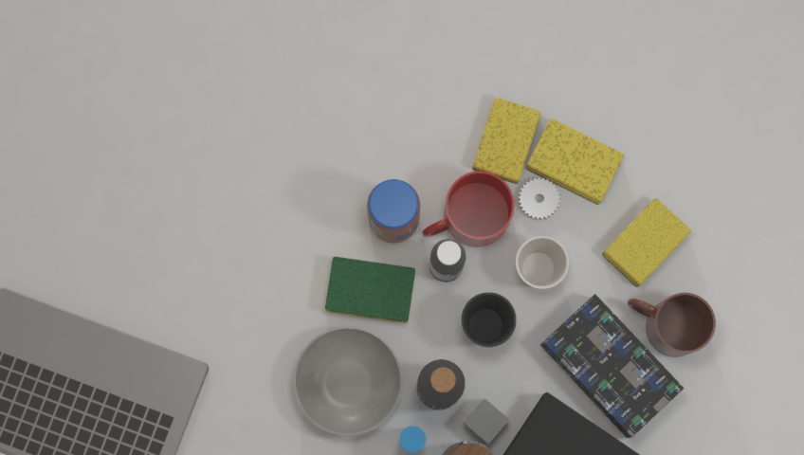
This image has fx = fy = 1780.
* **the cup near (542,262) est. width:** 0.07 m
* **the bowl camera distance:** 2.37 m
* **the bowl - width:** 0.14 m
